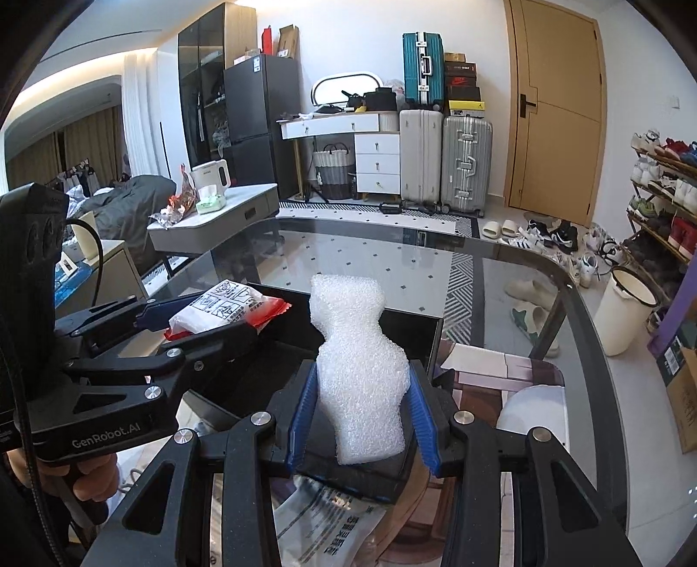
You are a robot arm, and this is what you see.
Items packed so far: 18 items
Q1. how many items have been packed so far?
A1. 18 items

Q2. What's the range from the camera to the point at (305,404)? A rough figure will do.
A2. 0.09m.

Q3. Estimate the distance from the camera to the point at (274,406). A rough figure will do.
A3. 0.08m.

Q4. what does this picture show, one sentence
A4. A wrist or handheld camera view of a black gripper with blue pads holding white foam over a glass table in a lived-in room.

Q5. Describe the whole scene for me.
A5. A black gripper with blue pads is holding a piece of white foam above a glass-topped table, with an open black box and a red and white packet nearby. Behind it is a living space with suitcases, a white dressing table, a dark fridge and a wooden door. Shoes are on the floor and on a rack to the right, and a bed is visible on the left.

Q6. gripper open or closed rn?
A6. Partly open, gripping white foam

Q7. In terms of distance to the camera, which is greater: the point at (218,217) or the point at (167,389)?
A7. The point at (218,217).

